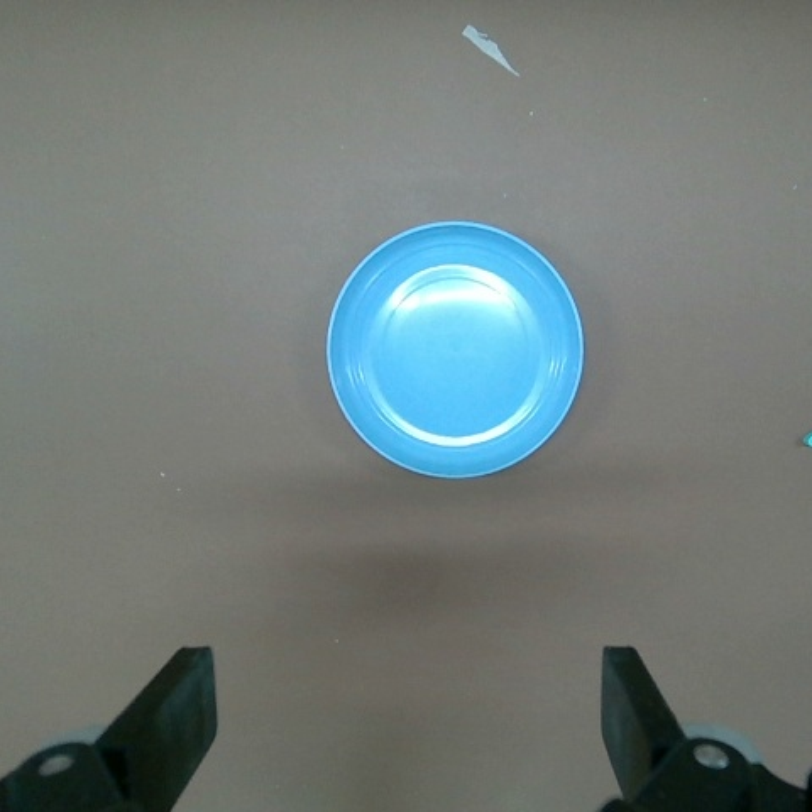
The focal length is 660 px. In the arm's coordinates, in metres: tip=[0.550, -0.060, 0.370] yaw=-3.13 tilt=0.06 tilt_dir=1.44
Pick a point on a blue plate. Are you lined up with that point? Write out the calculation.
Blue plate: pixel (455, 329)
Where the gripper would land: (443, 424)
Offset right in the image ≈ 0.012 m
Offset up in the image ≈ 0.076 m
Image right, in the arm's axes = (cos(yaw), sin(yaw)) = (cos(-3.13), sin(-3.13)) = (-1.000, -0.012)
Image up, in the arm's axes = (-sin(yaw), cos(yaw)) = (0.012, -1.000)
Move = offset right × image right + offset up × image up = 0.012 × (-1.000, -0.012) + 0.076 × (0.012, -1.000) = (-0.011, -0.076) m
Target = tip + move = (0.550, -0.060) + (-0.011, -0.076) = (0.539, -0.136) m
Distance to move = √((-0.011)² + (-0.076)²) = 0.077 m
Lined up (within 0.02 m)? 0.077 ≥ 0.02, so no
